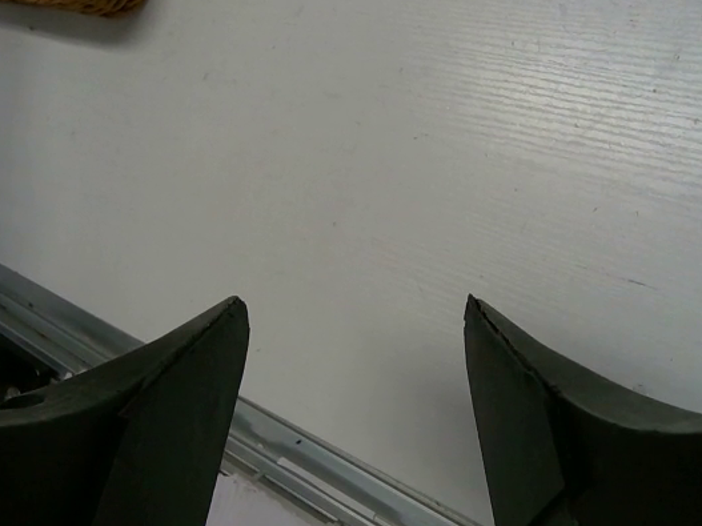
camera to the spot at column 377, row 517 distance pls
[millimeters] Roughly is fine. Answer in JSON. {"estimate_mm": 319}
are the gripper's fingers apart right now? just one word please yes
The spot at column 304, row 29 from the metal rail at column 284, row 449, distance in millimeters? Roughly is fine. Answer in JSON. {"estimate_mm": 271}
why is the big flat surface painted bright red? it isn't red, it's a whitish grey surface.
Judging from the image, how far is the spot at column 68, row 155 from the spot at column 83, row 5 in millimeters? Roughly is fine. Answer in JSON. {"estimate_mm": 119}
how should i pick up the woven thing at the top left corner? only its edge is in view, so move the camera to see the rest of it first, then grip it gently so the weave doesn't get crushed.
